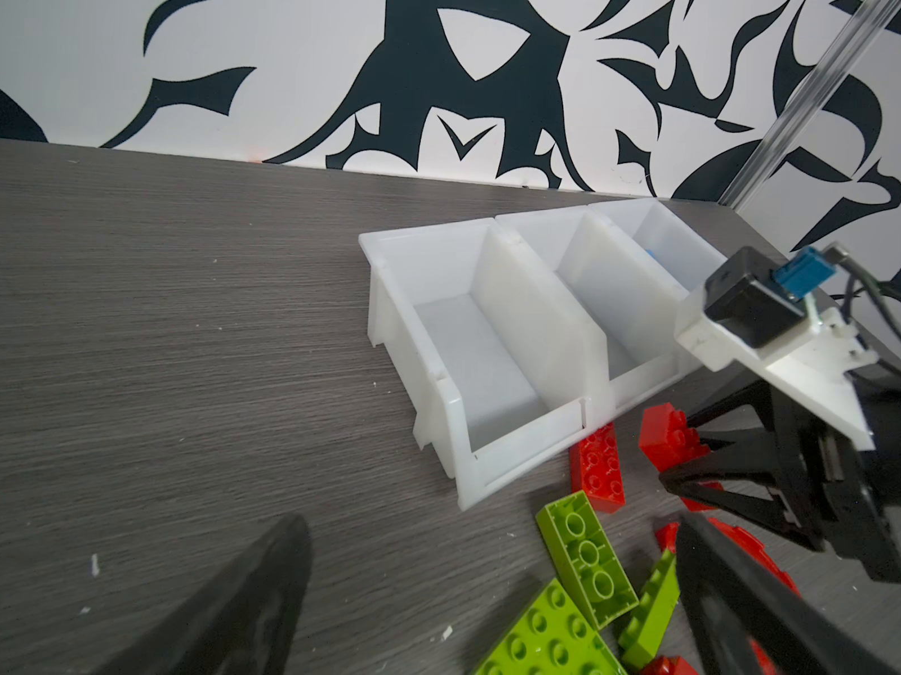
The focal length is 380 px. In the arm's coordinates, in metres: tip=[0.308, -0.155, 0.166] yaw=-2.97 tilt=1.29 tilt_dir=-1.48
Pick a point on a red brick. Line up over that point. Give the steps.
Red brick: at (668, 437)
Where the gripper would land: (407, 650)
Gap right in the picture ≈ 0.147 m
Gap up in the picture ≈ 0.096 m
Picture right, in the arm's axes = (cos(yaw), sin(yaw)) = (cos(-2.97), sin(-2.97)) = (-0.985, -0.171)
Picture up, in the arm's axes = (-sin(yaw), cos(yaw)) = (0.171, -0.985)
Move = gap right × picture right + gap up × picture up = 0.147 × (-0.985, -0.171) + 0.096 × (0.171, -0.985) = (-0.128, -0.120) m
Goal = tip + move = (0.308, -0.155) + (-0.128, -0.120) = (0.180, -0.275) m
Length of the move = √((-0.128)² + (-0.120)²) = 0.175 m
Lined up to begin with (within 0.02 m)? 0.175 ≥ 0.02, so no
